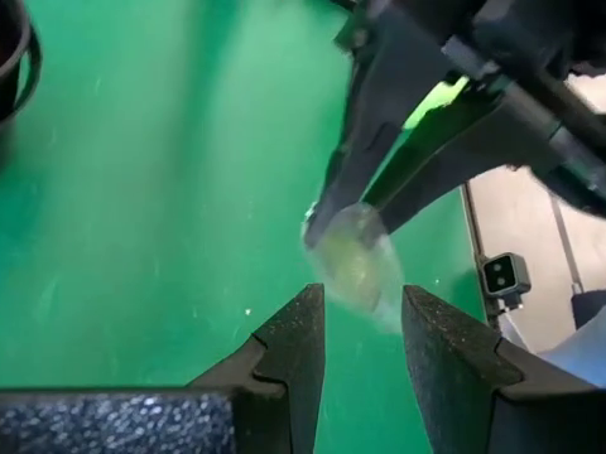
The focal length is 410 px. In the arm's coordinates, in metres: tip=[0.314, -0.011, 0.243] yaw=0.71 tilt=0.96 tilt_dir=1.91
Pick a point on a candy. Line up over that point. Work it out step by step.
Candy: at (355, 257)
Where the gripper would land: (187, 406)
Gap right in the picture ~ 0.004 m
Gap up in the picture ~ 0.018 m
Picture right, in the arm's axes = (cos(yaw), sin(yaw)) = (cos(0.71), sin(0.71)) = (0.758, 0.652)
Picture up, in the arm's axes = (-sin(yaw), cos(yaw)) = (-0.652, 0.758)
Move = gap right * picture right + gap up * picture up = 0.004 * (0.758, 0.652) + 0.018 * (-0.652, 0.758) = (-0.009, 0.016) m
Goal = tip + move = (0.314, -0.011) + (-0.009, 0.016) = (0.305, 0.005) m
Length of the move = sqrt((-0.009)**2 + 0.016**2) = 0.018 m
Lined up before the move (within 0.02 m)? 0.018 < 0.02, so yes
